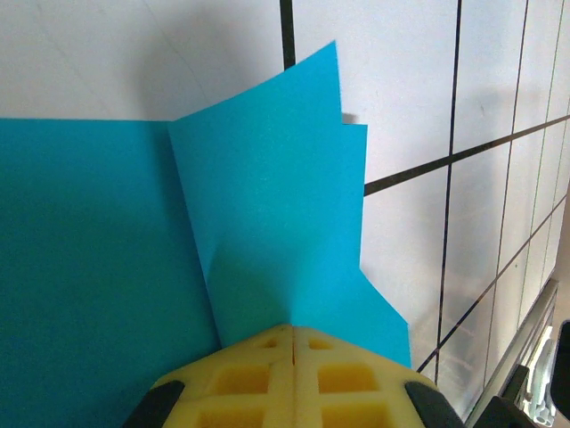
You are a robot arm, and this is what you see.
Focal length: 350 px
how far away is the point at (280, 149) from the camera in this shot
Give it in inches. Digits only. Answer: 3.1
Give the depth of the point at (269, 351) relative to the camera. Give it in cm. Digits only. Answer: 7.6
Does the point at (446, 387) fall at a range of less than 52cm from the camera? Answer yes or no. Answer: yes
